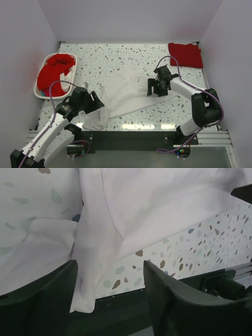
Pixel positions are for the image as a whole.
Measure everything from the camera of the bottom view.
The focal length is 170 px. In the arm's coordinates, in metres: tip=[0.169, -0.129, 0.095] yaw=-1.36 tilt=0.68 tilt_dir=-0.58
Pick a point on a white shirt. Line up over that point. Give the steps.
White shirt: pixel (158, 188)
Spot straight below the gripper: (79, 232)
Error right in the image ≈ 0.136 m
Error up in the image ≈ 0.050 m
Image right, in the arm's axes = (cos(yaw), sin(yaw)) = (cos(-1.36), sin(-1.36)) = (0.209, -0.978)
Image up, in the arm's axes = (-sin(yaw), cos(yaw)) = (0.978, 0.209)
Move = error right * image right + error up * image up = 0.136 * (0.209, -0.978) + 0.050 * (0.978, 0.209) = (0.077, -0.123) m
Target = tip + move = (0.169, -0.129) + (0.077, -0.123) = (0.246, -0.252) m
Distance to move = sqrt(0.077^2 + (-0.123)^2) = 0.145 m
Lined up already (within 0.02 m)? 0.145 >= 0.02, so no
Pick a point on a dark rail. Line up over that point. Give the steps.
Dark rail: pixel (122, 307)
Spot straight below the gripper: (79, 232)
Error right in the image ≈ 0.072 m
Error up in the image ≈ -0.168 m
Image right, in the arm's axes = (cos(yaw), sin(yaw)) = (cos(-1.36), sin(-1.36)) = (0.209, -0.978)
Image up, in the arm's axes = (-sin(yaw), cos(yaw)) = (0.978, 0.209)
Move = error right * image right + error up * image up = 0.072 * (0.209, -0.978) + (-0.168) * (0.978, 0.209) = (-0.149, -0.106) m
Target = tip + move = (0.169, -0.129) + (-0.149, -0.106) = (0.020, -0.235) m
Distance to move = sqrt((-0.149)^2 + (-0.106)^2) = 0.183 m
Lined up already (within 0.02 m)? 0.183 >= 0.02, so no
